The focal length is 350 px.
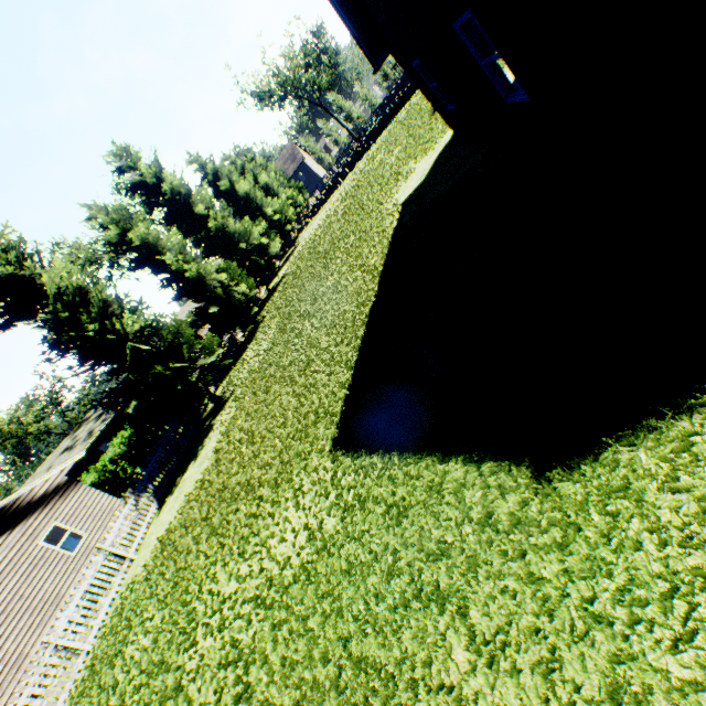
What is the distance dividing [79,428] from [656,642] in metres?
48.1

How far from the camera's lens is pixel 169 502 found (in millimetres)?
12578

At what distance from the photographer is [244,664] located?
4.29 metres

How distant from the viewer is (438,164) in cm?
1130

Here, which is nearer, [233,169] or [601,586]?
[601,586]

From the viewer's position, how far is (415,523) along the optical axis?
11.7 feet

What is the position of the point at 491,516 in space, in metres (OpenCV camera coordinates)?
(1.20, 1.42, 3.06)

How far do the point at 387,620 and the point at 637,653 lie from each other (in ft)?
6.22

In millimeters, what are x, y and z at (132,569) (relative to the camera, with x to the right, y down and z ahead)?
(-6868, 6764, 11016)

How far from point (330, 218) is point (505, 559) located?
2627 cm

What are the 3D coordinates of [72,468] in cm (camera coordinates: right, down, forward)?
(-1541, 633, 1938)

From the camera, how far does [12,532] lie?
50.8 ft

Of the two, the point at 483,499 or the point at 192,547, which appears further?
the point at 192,547

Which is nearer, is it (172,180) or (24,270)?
(24,270)

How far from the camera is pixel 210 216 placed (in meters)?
26.0

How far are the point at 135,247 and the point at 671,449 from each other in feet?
74.3

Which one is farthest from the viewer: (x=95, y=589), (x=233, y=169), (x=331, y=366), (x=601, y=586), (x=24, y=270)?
(x=233, y=169)

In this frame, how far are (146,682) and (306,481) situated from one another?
451 centimetres

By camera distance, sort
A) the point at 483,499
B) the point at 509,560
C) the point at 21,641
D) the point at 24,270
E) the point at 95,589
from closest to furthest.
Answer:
the point at 509,560
the point at 483,499
the point at 95,589
the point at 24,270
the point at 21,641

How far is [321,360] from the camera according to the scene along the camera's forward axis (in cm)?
871

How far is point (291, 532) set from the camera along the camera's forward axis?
205 inches

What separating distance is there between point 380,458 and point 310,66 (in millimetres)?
77647

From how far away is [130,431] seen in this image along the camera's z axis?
19.4 metres
